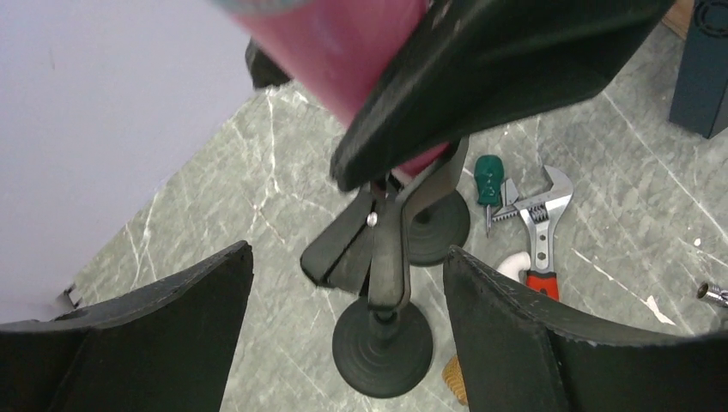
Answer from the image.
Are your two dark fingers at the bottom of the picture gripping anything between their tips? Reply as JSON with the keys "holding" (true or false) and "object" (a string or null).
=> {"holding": false, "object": null}
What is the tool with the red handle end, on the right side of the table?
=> An adjustable wrench
Where along the depth axis is the green-handled screwdriver at [489, 177], counting from the camera in meters? Reply in plain English.
=> Depth: 0.423 m.
From the camera, how far is the steel wrench at [546, 214] in meters? Reply in plain English.
=> I'd estimate 0.412 m.
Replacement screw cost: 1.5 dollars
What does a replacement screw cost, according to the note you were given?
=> A replacement screw costs 1.5 dollars.
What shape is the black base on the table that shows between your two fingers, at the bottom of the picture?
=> The black base is round, like a disc.
